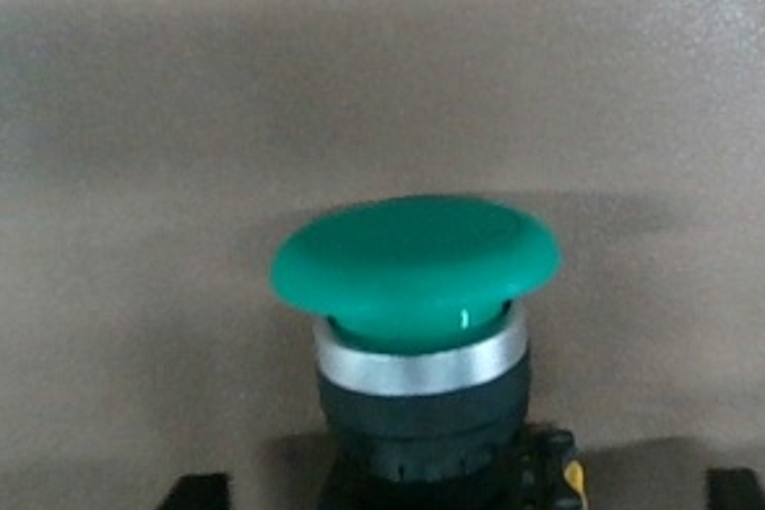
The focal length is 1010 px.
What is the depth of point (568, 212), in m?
0.15
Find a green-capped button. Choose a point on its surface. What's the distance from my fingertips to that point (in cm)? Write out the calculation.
Where the fingertips would meet: pixel (468, 506), depth ≈ 16.4 cm
Green-capped button: pixel (415, 277), depth ≈ 12.7 cm
Ahead = object depth − fingertip depth = 12.7 − 16.4 = -3.7 cm
Right of the fingertips ≈ -0.4 cm
Down from the fingertips ≈ -4.2 cm
Distance = √(ahead² + right² + down²) = √((-3.7)² + (-0.4)² + (-4.2)²) = 5.6 cm
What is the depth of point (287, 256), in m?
0.13
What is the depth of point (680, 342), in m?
0.16
